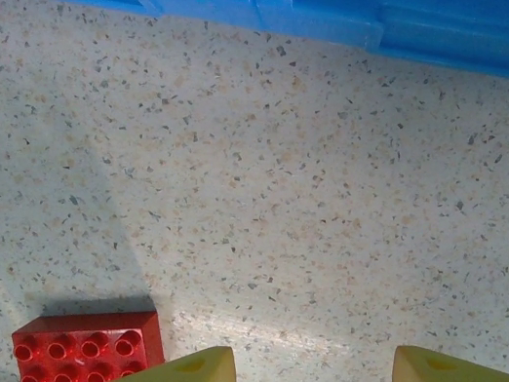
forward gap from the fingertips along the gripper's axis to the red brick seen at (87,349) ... 6.5 cm.
